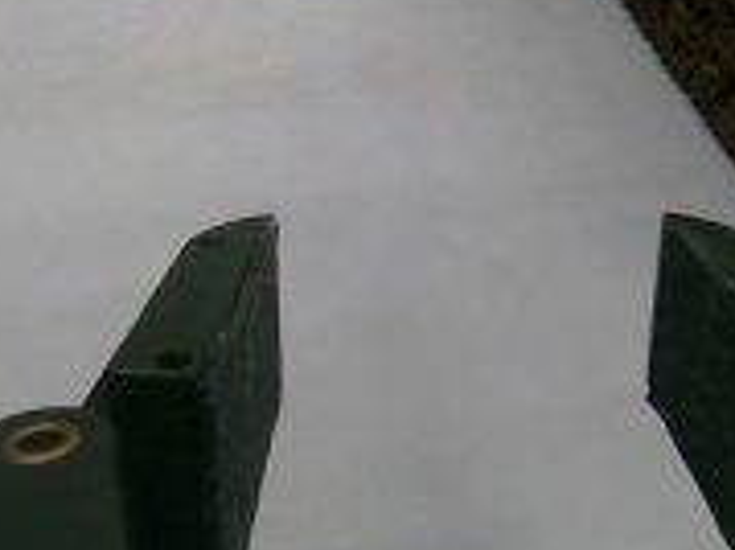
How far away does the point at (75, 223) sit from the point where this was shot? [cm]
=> Approximately 19.5 cm.
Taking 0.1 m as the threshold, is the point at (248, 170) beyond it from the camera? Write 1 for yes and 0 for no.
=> 1
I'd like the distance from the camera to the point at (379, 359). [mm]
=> 180 mm.
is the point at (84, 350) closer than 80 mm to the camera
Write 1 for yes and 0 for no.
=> 0
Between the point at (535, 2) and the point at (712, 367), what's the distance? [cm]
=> 19.0 cm or so.
